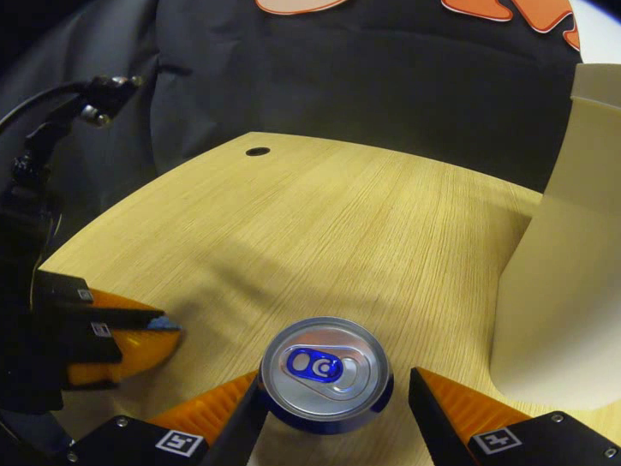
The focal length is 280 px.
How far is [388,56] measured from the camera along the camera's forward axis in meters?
0.399

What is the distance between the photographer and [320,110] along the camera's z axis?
22.66 inches

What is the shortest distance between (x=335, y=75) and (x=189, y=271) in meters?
0.501

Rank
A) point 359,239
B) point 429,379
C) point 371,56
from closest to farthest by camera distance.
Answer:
1. point 429,379
2. point 359,239
3. point 371,56

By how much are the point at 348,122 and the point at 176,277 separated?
50.0 centimetres

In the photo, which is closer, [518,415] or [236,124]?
[518,415]

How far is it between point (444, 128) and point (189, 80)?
1.921 ft

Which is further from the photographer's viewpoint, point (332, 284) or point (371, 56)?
point (371, 56)

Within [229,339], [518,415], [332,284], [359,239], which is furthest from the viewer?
[359,239]

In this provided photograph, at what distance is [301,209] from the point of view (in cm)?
39.1

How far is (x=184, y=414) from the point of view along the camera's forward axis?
0.277ft

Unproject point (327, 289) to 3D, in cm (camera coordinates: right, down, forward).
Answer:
(1.7, 6.4, 27.0)

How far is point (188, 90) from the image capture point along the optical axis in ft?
1.761

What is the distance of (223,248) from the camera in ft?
1.070

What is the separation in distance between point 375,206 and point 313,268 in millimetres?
160

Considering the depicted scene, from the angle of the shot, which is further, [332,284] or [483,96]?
[483,96]

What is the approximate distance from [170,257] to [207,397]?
25.4 centimetres

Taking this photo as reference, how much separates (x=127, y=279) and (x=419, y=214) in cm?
41.0

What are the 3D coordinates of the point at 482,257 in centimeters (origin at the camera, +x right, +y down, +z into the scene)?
(21.7, 3.0, 29.6)

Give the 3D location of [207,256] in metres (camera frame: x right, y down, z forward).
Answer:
(-0.125, 0.030, 0.314)

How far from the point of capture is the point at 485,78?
0.333 metres

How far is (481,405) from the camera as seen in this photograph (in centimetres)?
8.0

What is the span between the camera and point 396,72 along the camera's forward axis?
1.379ft
